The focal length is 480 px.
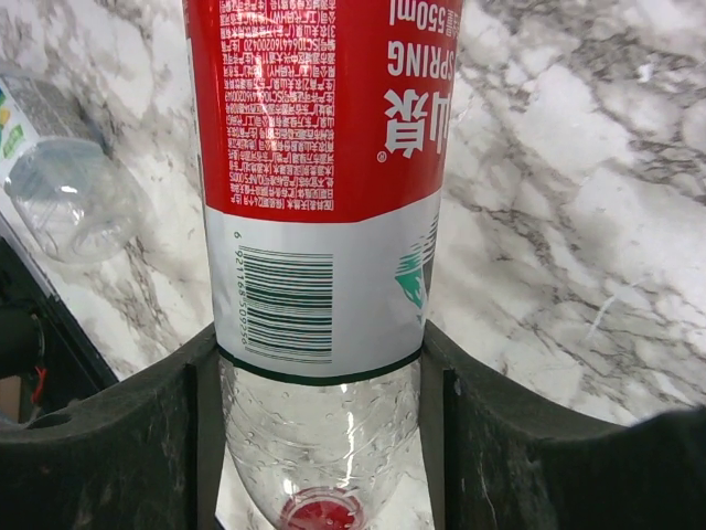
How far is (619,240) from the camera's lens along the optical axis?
244 millimetres

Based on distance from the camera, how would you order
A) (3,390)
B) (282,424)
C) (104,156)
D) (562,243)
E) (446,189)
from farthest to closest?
(3,390) > (104,156) > (446,189) > (562,243) > (282,424)

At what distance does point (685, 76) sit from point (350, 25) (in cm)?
22.1

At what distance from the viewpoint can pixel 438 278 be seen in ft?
0.923

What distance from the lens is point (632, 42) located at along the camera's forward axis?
9.29 inches

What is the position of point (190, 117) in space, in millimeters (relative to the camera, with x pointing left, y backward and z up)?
(118, -344, 107)

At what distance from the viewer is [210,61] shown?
0.091m

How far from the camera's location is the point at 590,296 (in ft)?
0.822

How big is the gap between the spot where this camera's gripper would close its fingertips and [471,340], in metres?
0.151

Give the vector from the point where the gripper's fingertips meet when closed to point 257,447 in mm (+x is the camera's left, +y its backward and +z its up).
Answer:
(14, 30, -26)

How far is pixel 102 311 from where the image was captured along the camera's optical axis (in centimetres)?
39.3

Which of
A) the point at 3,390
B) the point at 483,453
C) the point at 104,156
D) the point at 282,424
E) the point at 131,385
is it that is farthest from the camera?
the point at 3,390

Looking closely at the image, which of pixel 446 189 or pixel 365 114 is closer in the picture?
pixel 365 114

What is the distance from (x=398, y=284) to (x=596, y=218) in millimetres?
185

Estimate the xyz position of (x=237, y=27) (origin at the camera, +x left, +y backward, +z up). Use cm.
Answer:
(2.1, -8.6, 4.3)

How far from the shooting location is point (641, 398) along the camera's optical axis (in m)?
0.244

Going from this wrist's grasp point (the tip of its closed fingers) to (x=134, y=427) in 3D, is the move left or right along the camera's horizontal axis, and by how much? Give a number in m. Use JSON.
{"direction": "left", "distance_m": 0.025}

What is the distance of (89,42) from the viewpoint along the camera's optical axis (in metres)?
0.378

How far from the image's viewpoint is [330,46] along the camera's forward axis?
0.277ft

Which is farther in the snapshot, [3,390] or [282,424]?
[3,390]

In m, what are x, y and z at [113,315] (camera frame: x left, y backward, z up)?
(0.197, -0.388, -0.041)

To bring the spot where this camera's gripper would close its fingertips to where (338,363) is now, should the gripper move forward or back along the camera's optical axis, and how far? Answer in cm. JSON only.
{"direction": "back", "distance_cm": 4.4}

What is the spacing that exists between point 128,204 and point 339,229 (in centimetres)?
31.8

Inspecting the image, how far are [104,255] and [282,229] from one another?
322 millimetres

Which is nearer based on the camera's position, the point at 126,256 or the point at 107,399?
the point at 107,399

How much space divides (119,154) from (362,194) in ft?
1.127

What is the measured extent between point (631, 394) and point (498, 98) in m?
0.171
